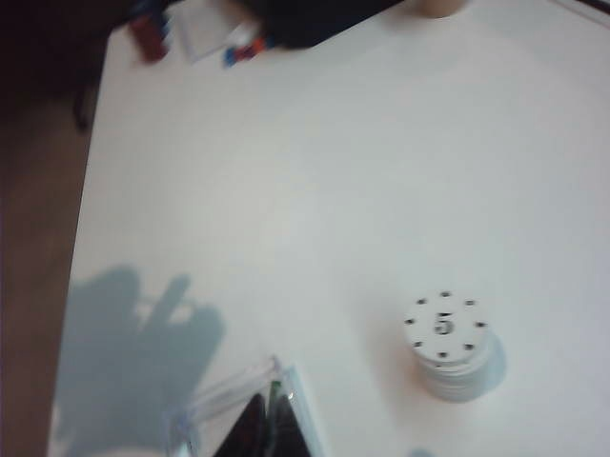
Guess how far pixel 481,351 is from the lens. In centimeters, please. 20.7 centimeters.
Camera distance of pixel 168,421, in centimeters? 28.5 centimeters.
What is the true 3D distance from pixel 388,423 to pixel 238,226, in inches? 8.1 inches.
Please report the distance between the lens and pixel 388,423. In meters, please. 0.241 meters.
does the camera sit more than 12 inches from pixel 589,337 No.
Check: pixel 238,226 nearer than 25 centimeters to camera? No.
